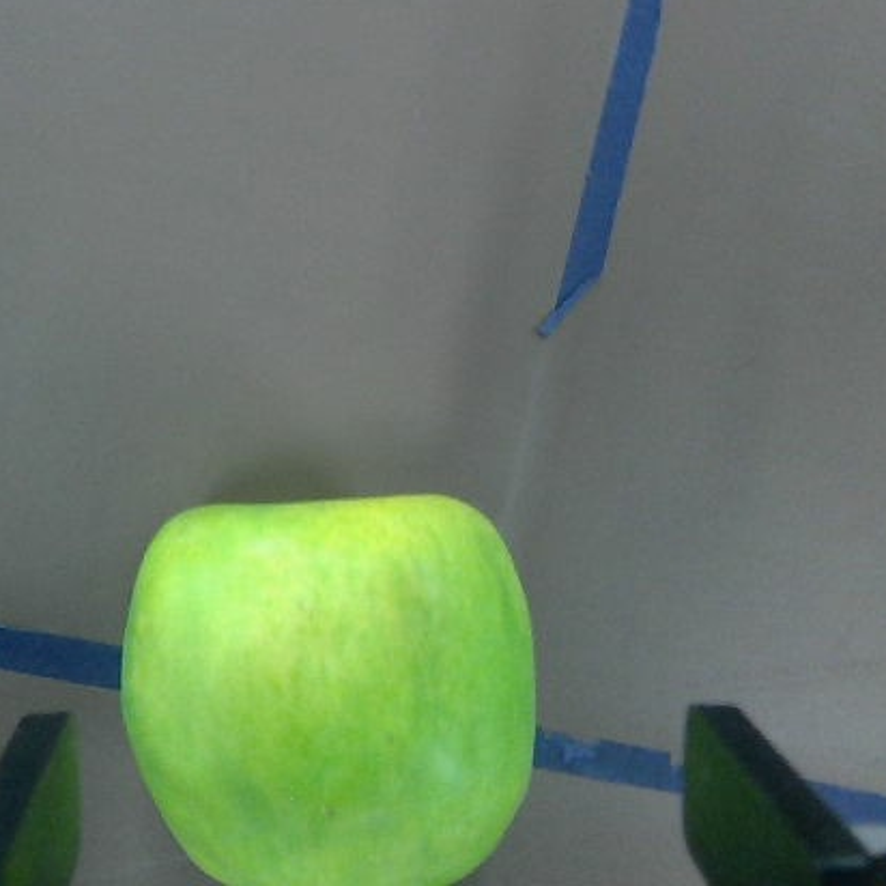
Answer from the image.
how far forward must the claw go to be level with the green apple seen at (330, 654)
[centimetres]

2 cm.

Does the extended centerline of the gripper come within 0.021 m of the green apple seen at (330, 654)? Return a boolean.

True

